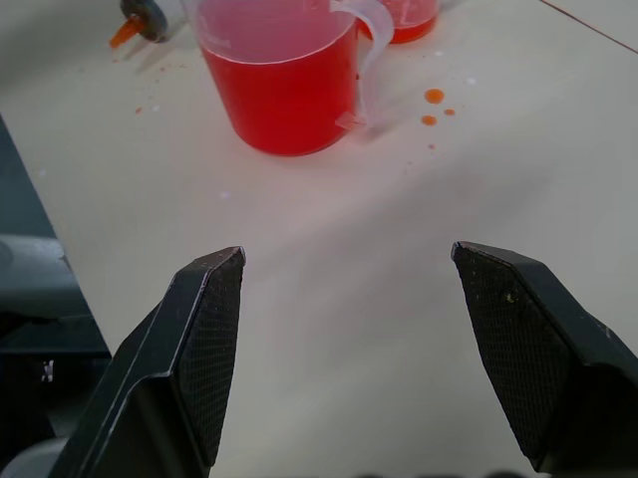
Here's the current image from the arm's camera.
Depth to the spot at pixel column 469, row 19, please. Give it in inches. About 11 in
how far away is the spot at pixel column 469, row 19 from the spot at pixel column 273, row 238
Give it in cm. About 22 cm
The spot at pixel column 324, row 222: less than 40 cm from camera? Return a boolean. True
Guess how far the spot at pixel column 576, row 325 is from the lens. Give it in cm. About 6 cm
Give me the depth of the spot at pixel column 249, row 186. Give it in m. About 0.23 m
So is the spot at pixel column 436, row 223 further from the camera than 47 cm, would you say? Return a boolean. False
